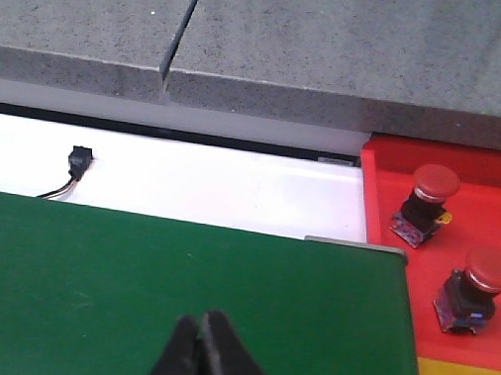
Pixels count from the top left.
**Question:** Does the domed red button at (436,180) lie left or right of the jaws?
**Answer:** My answer: right.

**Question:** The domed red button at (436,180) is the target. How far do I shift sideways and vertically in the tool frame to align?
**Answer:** It's 197 mm to the right and 44 mm down in the gripper's frame.

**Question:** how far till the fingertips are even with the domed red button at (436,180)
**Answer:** About 305 mm.

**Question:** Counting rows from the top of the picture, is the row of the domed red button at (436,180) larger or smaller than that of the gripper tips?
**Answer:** The row number is smaller for the domed red button at (436,180).

